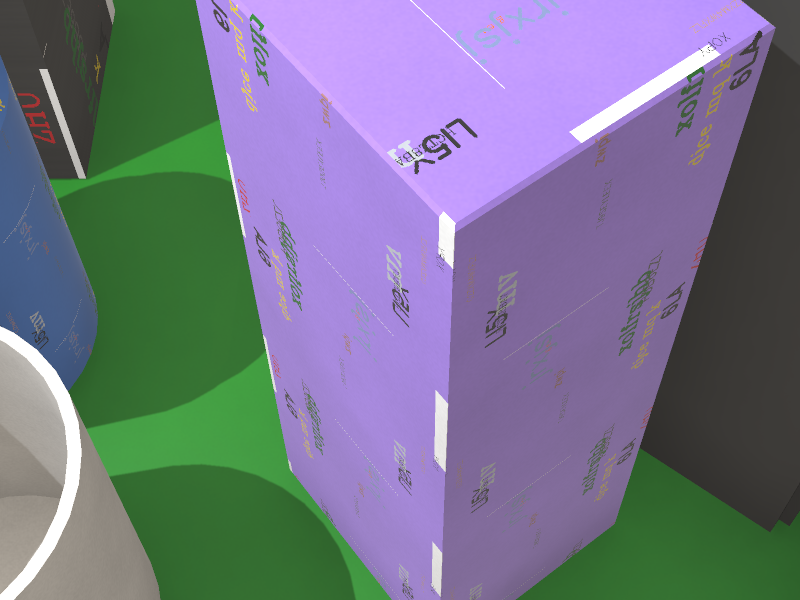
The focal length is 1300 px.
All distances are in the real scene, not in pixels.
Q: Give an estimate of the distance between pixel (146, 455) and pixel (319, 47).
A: 21.7 cm
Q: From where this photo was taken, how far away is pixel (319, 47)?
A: 20.5 cm
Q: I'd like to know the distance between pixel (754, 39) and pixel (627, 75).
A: 2.2 cm
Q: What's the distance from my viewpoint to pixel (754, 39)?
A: 20.5 cm
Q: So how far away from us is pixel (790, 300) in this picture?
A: 29.6 cm
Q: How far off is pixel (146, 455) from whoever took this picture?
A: 39.3 cm
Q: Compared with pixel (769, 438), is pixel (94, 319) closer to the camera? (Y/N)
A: N
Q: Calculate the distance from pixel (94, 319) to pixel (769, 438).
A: 20.6 cm
